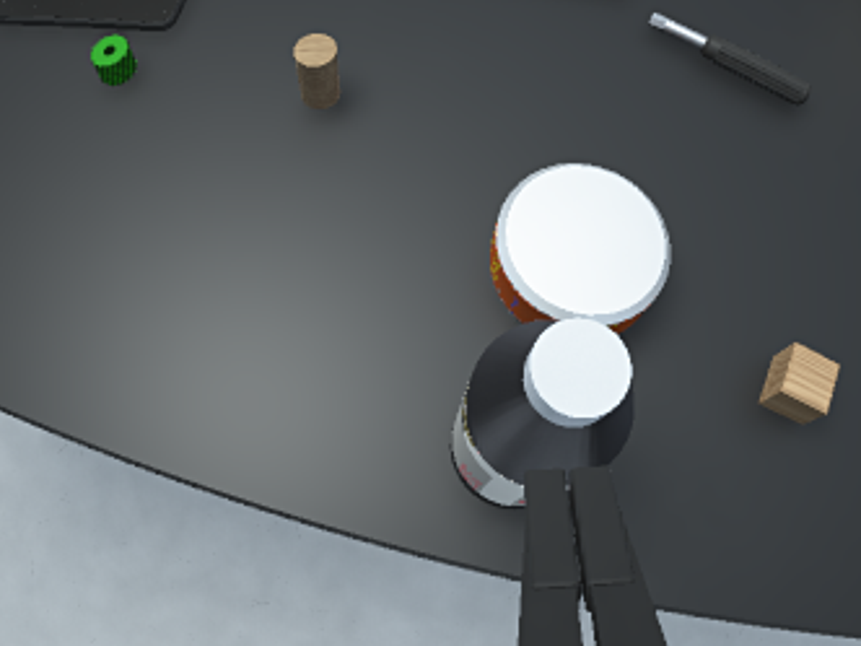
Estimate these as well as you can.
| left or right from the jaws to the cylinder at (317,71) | Left |
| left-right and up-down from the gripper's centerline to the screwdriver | 5.5 in right, 2.3 in up |
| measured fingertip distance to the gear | 14.5 in |
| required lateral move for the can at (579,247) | Right |
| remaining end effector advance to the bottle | 3.2 in |
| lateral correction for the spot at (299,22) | Left |
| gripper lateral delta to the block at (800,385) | 5.3 in right |
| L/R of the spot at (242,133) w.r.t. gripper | Left |
